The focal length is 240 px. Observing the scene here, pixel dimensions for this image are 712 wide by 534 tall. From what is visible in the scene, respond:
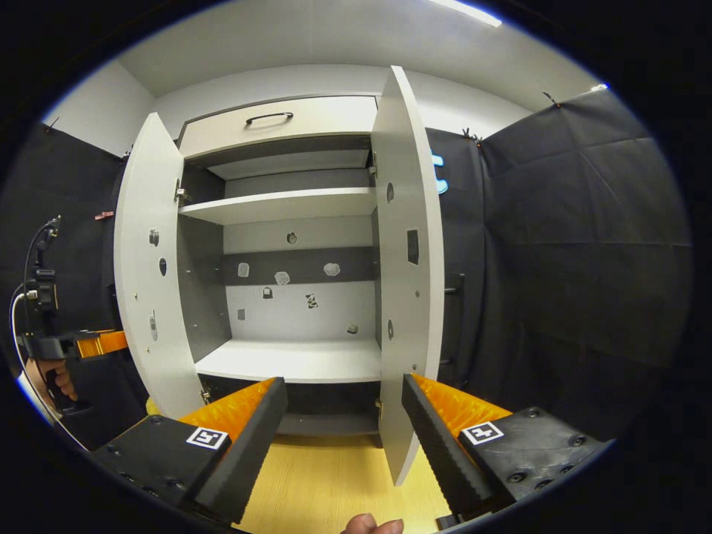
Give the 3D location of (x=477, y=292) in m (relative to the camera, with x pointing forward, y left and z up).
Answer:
(1.035, -0.585, -0.135)

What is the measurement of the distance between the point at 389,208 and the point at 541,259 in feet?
2.468

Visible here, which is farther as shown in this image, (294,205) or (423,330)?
(294,205)

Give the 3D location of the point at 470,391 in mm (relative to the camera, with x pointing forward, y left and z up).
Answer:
(1003, -625, -740)

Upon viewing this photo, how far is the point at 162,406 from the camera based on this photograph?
10.77 inches

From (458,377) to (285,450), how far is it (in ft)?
3.089

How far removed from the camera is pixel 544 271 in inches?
27.47

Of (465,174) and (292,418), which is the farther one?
(465,174)

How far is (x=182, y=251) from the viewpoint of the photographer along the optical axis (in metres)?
0.468

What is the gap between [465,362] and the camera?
1.050 m

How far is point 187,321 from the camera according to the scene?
470 millimetres

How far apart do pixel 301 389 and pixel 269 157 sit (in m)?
0.771

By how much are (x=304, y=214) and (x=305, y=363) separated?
1.547 ft

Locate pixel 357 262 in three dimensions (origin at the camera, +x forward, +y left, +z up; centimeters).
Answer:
(75.8, -0.4, 1.5)

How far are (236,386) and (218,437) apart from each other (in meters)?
0.637

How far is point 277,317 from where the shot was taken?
74.0 cm

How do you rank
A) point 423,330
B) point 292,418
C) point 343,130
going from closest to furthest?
point 423,330, point 343,130, point 292,418

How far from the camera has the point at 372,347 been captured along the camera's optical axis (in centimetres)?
68.1

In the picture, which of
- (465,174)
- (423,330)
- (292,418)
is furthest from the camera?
(465,174)

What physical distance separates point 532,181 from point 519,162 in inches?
5.18

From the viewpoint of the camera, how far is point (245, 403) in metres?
0.101

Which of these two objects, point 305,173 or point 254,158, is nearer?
point 254,158

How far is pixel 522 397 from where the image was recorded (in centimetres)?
69.0
